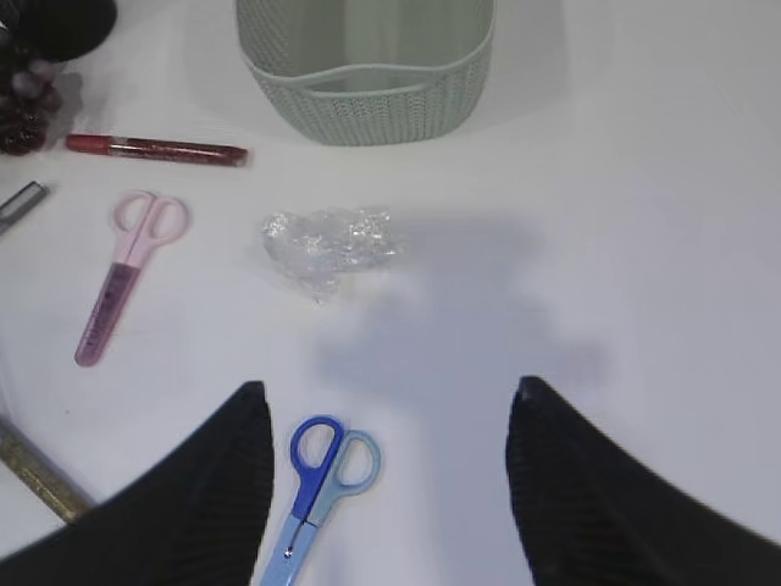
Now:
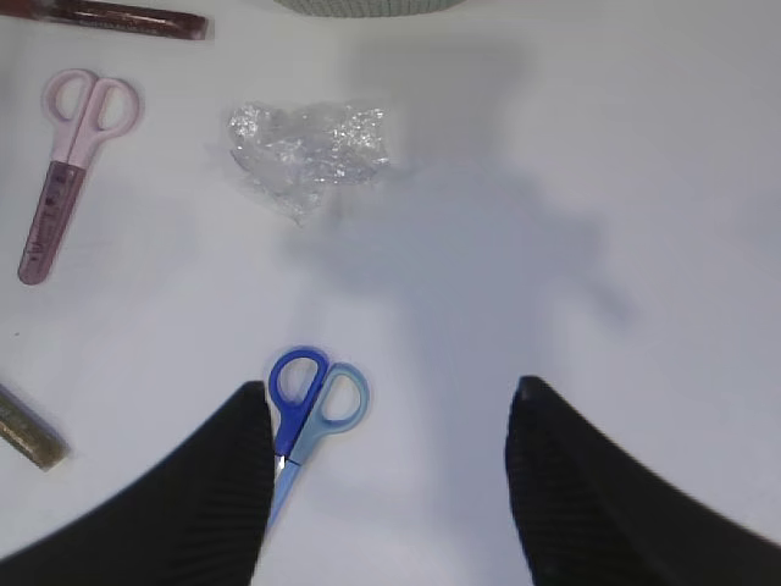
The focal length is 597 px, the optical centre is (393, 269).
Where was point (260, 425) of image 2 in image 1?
on the gripper
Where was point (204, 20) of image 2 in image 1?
[245, 151]
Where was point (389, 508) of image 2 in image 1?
[402, 570]
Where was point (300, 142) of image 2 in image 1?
[321, 237]
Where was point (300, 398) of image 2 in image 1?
[318, 463]
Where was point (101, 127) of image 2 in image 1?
[156, 235]
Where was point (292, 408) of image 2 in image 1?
[310, 472]
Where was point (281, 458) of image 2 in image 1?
[299, 518]
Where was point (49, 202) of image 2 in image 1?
[107, 295]
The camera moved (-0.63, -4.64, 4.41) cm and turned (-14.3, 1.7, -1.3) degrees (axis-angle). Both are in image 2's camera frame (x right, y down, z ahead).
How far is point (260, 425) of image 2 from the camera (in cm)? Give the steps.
In image 1: it moves with the camera, so can't triangulate
Depth ≈ 10.6 cm
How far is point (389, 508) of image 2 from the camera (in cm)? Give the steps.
In image 1: (402, 570)
Lens distortion: small
Corrected for the turn = (402, 570) rotated by (14.3, -1.7, 1.3) degrees = (380, 401)
Parallax in y = 401 − 508 = -107 px
Pixels from centre = 401 − 269 = 132 px
Depth = (focal length × move down − pixels from centre × move ahead) ÷ parallax = (597 × (-4.64) − 132 × 4.41) ÷ (-107) = (-2770.08 − 582.12) ÷ (-107) = -3352.2 ÷ (-107) = 31.3 cm
